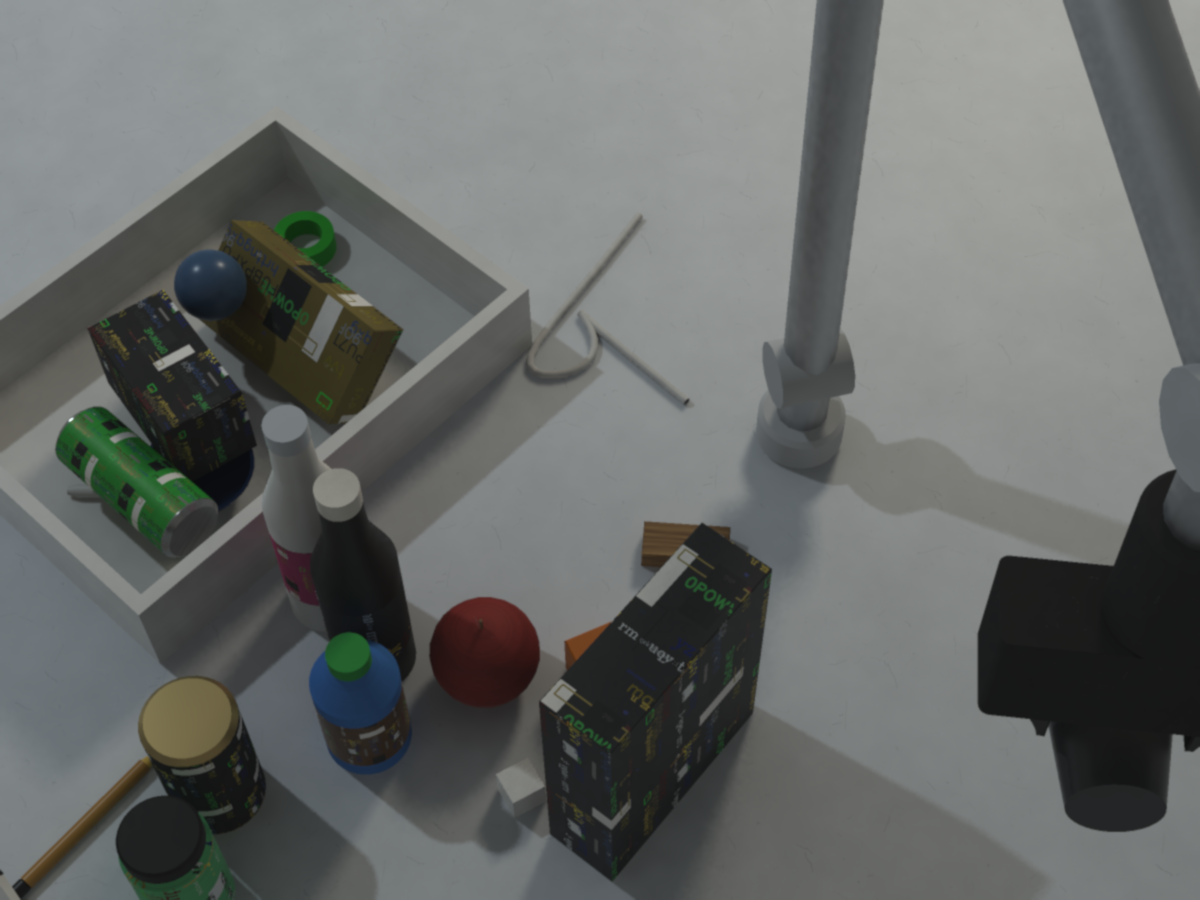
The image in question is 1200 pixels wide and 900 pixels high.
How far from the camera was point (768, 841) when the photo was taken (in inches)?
50.95

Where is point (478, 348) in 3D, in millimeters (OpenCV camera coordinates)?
(-96, -81, 1470)

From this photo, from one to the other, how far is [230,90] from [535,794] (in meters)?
0.77

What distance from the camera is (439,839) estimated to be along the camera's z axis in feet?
4.26

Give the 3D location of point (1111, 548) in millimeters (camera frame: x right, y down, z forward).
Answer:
(393, 76, 1424)

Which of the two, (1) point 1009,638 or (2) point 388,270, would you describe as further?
(2) point 388,270

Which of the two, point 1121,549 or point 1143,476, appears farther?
point 1143,476

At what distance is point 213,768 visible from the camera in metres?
1.22

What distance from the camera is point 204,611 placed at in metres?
1.38

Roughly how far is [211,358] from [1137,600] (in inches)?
31.62

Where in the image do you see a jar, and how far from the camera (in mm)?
(172, 853), 1174 mm

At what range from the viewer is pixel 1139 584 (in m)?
0.82

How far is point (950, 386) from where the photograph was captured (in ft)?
4.96

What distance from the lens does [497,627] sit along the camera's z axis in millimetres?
1309

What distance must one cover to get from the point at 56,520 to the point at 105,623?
0.09 m

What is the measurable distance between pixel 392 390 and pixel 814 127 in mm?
410

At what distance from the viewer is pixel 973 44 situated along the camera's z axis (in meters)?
1.73

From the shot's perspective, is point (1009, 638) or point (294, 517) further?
point (294, 517)
